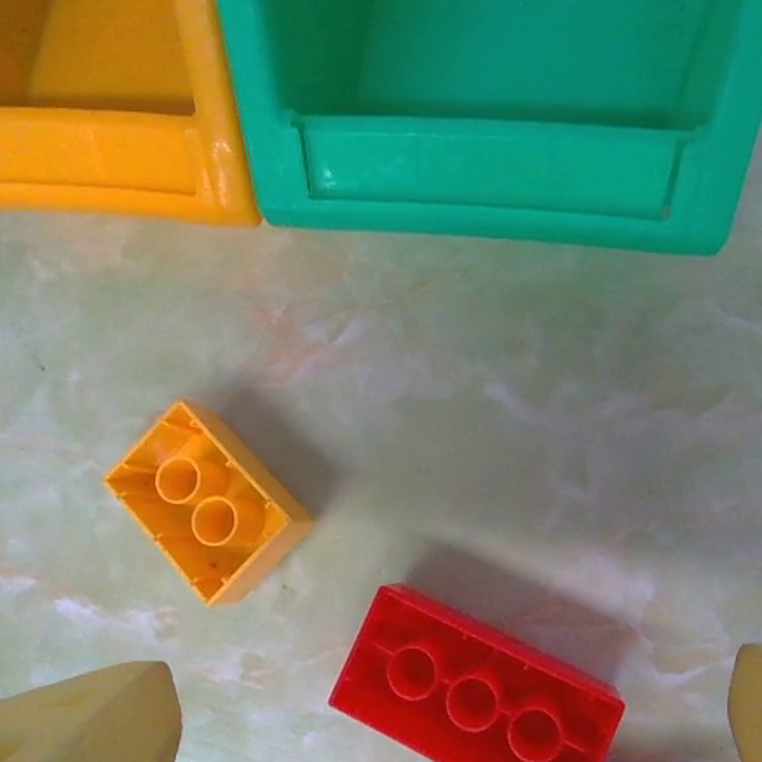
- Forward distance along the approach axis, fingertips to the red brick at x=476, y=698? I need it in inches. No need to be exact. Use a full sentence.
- Counting only the direction the gripper points, the red brick at x=476, y=698 is ahead of the jaw tips by 2 inches.
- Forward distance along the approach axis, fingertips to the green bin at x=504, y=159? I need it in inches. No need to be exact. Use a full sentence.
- Counting only the direction the gripper points, the green bin at x=504, y=159 is ahead of the jaw tips by 4 inches.
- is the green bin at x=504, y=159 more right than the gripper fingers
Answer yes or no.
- Yes.
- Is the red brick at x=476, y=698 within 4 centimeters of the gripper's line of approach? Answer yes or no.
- No.
